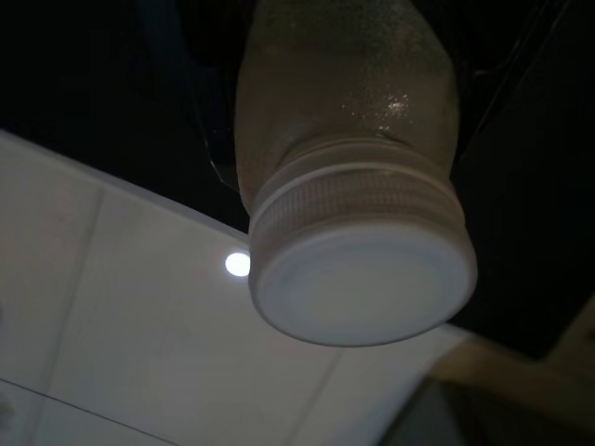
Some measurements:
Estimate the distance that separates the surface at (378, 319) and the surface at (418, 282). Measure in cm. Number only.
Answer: 1.2
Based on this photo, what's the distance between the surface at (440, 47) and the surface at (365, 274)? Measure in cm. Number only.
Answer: 4.3
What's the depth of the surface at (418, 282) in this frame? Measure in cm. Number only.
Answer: 6.6
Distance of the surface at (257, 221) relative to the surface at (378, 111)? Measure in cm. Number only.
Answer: 2.8
